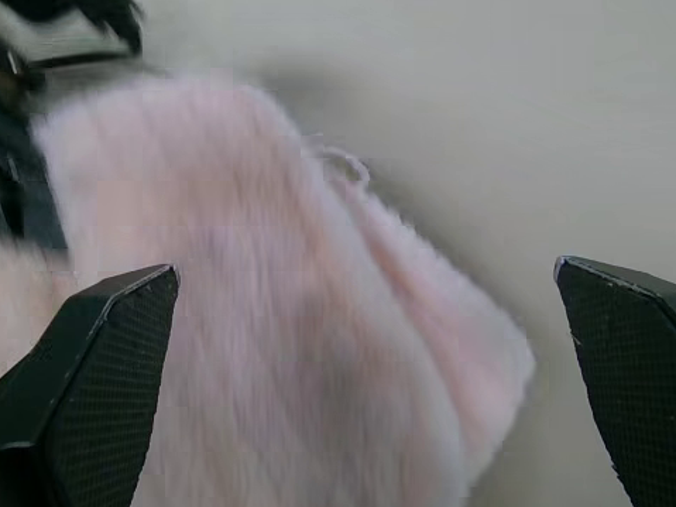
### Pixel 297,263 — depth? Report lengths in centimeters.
13 cm.

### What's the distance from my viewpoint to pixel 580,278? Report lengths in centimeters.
The camera is 10 cm from pixel 580,278.

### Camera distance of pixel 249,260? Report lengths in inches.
I'd say 5 in.

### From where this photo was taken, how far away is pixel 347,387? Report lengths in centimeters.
Roughly 13 cm from the viewpoint.

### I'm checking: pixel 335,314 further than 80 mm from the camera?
Yes.

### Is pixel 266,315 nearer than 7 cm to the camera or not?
No.

